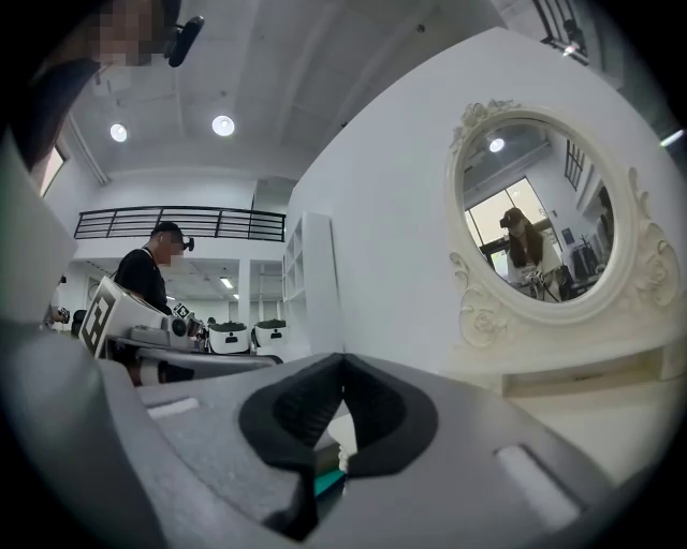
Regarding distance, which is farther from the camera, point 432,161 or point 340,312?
point 340,312

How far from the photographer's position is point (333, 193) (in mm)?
1378

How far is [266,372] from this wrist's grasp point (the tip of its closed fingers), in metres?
0.050

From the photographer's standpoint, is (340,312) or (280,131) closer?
(340,312)

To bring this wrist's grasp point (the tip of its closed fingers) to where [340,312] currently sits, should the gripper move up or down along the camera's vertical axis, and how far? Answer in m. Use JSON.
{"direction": "down", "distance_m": 0.235}

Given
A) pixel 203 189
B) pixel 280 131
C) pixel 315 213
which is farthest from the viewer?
pixel 280 131

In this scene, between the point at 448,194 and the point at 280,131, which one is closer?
the point at 448,194

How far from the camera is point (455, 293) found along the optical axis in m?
0.496

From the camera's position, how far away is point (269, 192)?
3958 mm

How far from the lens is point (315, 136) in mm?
3805

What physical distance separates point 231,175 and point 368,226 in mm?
4566

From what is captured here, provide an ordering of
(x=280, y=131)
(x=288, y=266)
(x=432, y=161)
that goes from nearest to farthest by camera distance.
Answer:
(x=432, y=161)
(x=288, y=266)
(x=280, y=131)

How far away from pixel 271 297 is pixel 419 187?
579.3 centimetres

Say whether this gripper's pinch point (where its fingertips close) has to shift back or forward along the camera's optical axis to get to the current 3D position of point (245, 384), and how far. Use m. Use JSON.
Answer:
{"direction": "back", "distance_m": 0.053}

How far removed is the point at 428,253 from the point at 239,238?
3541 mm

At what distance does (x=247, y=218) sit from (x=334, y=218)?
2970mm

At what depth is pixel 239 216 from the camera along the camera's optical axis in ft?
10.683

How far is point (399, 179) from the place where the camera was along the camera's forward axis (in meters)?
0.719

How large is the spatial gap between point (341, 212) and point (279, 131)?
176.14 inches

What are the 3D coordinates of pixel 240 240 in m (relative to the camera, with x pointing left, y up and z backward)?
(2.159, 0.685, -2.990)

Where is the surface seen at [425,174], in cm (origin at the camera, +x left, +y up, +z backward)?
(-34.6, 42.7, -58.7)

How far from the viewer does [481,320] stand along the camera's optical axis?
14.58 inches

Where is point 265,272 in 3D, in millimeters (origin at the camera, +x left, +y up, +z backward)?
(2007, 18, -3855)

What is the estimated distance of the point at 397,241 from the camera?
0.741 m

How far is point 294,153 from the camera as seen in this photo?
4.096 meters

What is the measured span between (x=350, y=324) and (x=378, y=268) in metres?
0.444

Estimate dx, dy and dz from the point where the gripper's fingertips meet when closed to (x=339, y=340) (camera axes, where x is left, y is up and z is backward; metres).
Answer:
(0.030, -0.430, -1.007)
